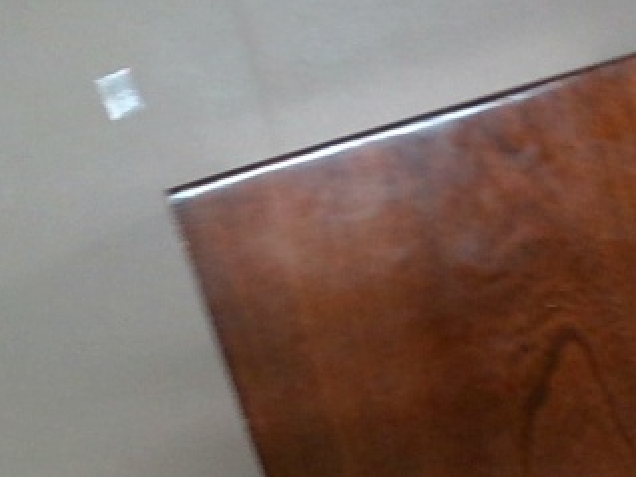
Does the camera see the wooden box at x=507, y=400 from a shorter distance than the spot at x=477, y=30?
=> Yes.
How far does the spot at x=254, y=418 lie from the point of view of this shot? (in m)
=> 0.360 m.
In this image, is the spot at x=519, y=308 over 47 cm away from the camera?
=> No.
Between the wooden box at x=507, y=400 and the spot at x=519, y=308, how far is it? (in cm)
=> 4.4 cm.
